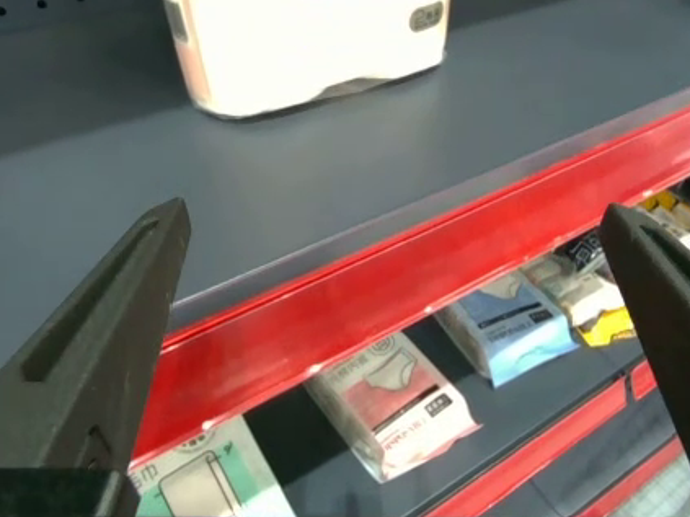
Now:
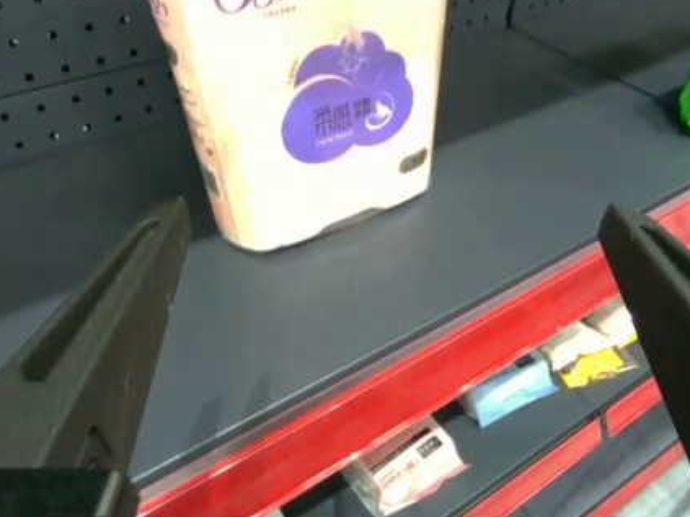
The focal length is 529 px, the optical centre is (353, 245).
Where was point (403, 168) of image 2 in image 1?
[414, 25]
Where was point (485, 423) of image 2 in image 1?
[498, 382]
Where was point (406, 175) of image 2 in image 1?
[418, 34]
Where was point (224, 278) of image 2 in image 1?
[194, 145]
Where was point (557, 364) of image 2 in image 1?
[577, 319]
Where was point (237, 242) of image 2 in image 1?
[210, 107]
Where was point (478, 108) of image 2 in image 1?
out of view
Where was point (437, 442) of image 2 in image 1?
[447, 400]
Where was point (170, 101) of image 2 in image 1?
out of view
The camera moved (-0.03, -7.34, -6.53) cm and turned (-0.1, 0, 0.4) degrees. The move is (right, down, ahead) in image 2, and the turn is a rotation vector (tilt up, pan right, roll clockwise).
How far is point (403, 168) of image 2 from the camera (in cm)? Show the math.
Same point in image 1: (414, 25)
Lens distortion: small
Without the rotation = (414, 25) rotated by (0.1, 0, -0.4) degrees = (413, 23)
Parallax in y = 23 - 168 = -145 px
Pixels from centre = 23 - 245 = -222 px
Depth = (focal length · move down - pixels from centre · move ahead) / parallax = (529 · (-7.34) - (-222) · (-6.53)) / (-145) = (-3882.86 - 1449.66) / (-145) = -5332.52 / (-145) = 36.8 cm
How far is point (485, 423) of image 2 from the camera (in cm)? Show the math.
Same point in image 1: (498, 382)
Lens distortion: small
Without the rotation = (498, 382) rotated by (0.1, 0, -0.4) degrees = (499, 380)
Parallax in y = 380 - 423 = -43 px
Pixels from centre = 380 - 245 = 135 px
Depth = (focal length · move down - pixels from centre · move ahead) / parallax = (529 · (-7.34) - 135 · (-6.53)) / (-43) = (-3882.86 - (-881.55)) / (-43) = -3001.31 / (-43) = 69.8 cm
